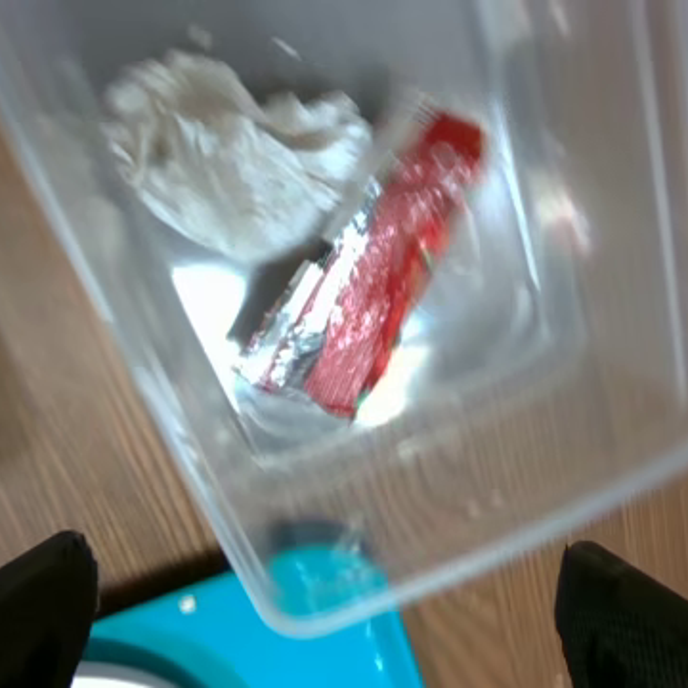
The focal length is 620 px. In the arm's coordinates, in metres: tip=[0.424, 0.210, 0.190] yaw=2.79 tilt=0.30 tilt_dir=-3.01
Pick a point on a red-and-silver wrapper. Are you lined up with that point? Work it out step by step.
Red-and-silver wrapper: at (316, 356)
Going straight down, the gripper lands at: (209, 289)
Gap right in the picture ≈ 0.039 m
Gap up in the picture ≈ -0.023 m
Picture right, in the arm's axes = (cos(yaw), sin(yaw)) = (cos(2.79), sin(2.79)) = (-0.939, 0.344)
Picture up, in the arm's axes = (-sin(yaw), cos(yaw)) = (-0.344, -0.939)
Move = gap right × picture right + gap up × picture up = 0.039 × (-0.939, 0.344) + (-0.023) × (-0.344, -0.939) = (-0.029, 0.035) m
New position = tip + move = (0.424, 0.210) + (-0.029, 0.035) = (0.395, 0.245) m
Length of the move = √((-0.029)² + 0.035²) = 0.045 m
Lined up (within 0.02 m)? 0.045 ≥ 0.02, so no
